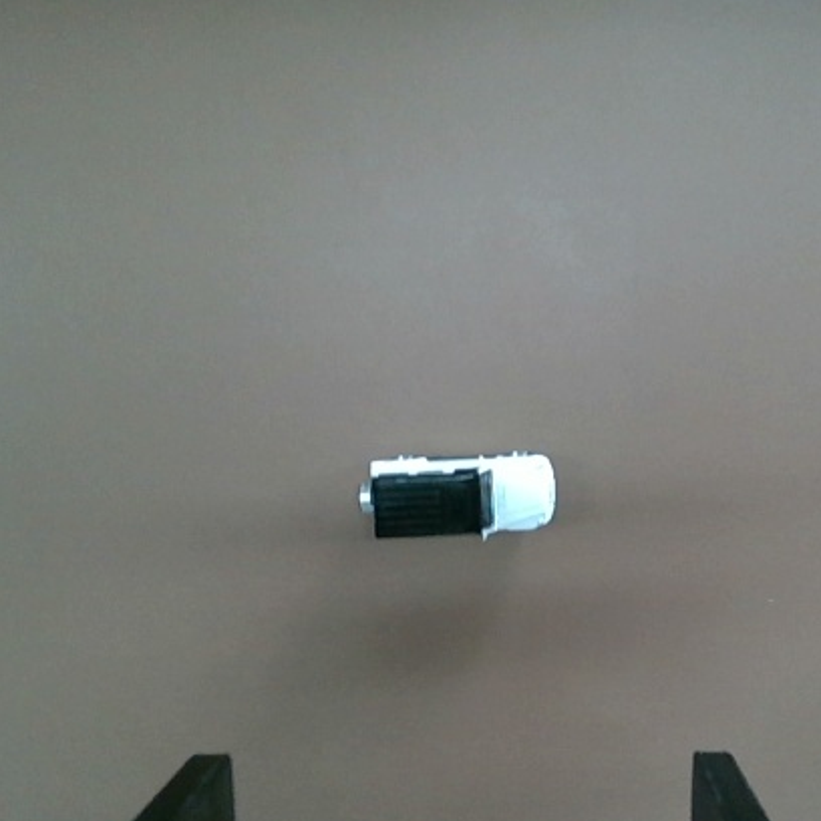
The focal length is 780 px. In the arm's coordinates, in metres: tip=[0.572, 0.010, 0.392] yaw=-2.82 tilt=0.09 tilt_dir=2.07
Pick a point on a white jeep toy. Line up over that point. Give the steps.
White jeep toy: pixel (461, 496)
Spot straight below the gripper: (489, 474)
Gap right in the image ≈ -0.018 m
Gap up in the image ≈ -0.012 m
Image right, in the arm's axes = (cos(yaw), sin(yaw)) = (cos(-2.82), sin(-2.82)) = (-0.949, -0.316)
Image up, in the arm's axes = (-sin(yaw), cos(yaw)) = (0.316, -0.949)
Move = gap right · image right + gap up · image up = -0.018 · (-0.949, -0.316) + (-0.012) · (0.316, -0.949) = (0.013, 0.017) m
Target = tip + move = (0.572, 0.010) + (0.013, 0.017) = (0.585, 0.027) m
Length of the move = √(0.013² + 0.017²) = 0.021 m
Lined up before moving (within 0.02 m)? 0.021 ≥ 0.02, so no
